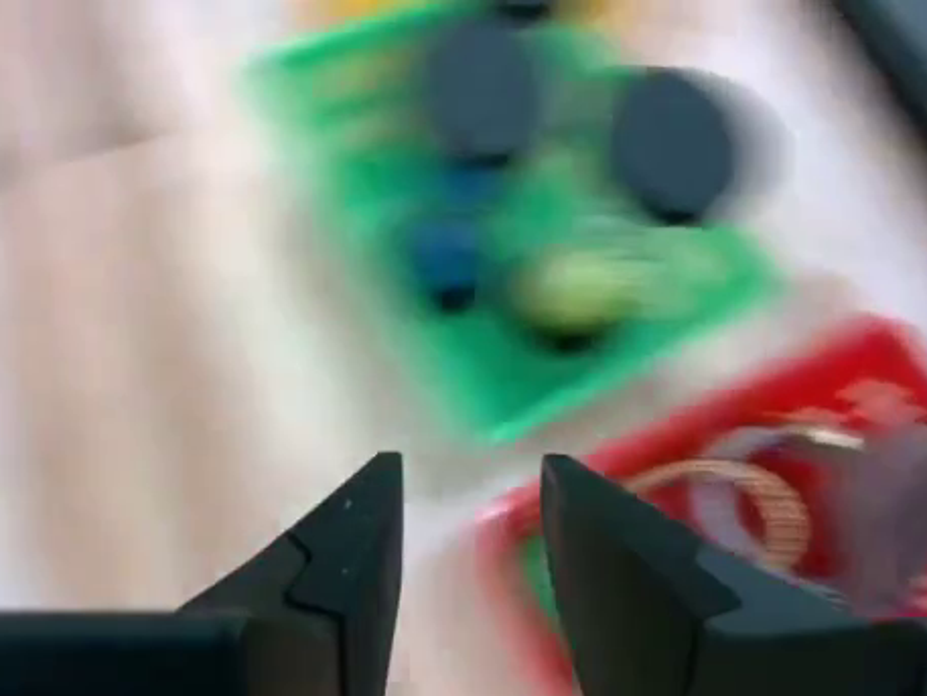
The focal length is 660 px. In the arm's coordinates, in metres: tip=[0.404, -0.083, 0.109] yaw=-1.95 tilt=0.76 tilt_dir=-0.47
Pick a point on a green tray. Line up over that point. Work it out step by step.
Green tray: pixel (335, 82)
Where the gripper would land: (412, 562)
Error right in the image: about -0.031 m
Error up in the image: about 0.162 m
Image right, in the arm's axes = (cos(yaw), sin(yaw)) = (cos(-1.95), sin(-1.95)) = (-0.370, -0.929)
Image up, in the arm's axes = (-sin(yaw), cos(yaw)) = (0.929, -0.370)
Move = error right * image right + error up * image up = -0.031 * (-0.370, -0.929) + 0.162 * (0.929, -0.370) = (0.162, -0.031) m
New position = tip + move = (0.404, -0.083) + (0.162, -0.031) = (0.566, -0.114) m
Length of the move = sqrt(0.162^2 + (-0.031)^2) = 0.165 m
Already lined up (within 0.02 m)? 0.165 >= 0.02, so no
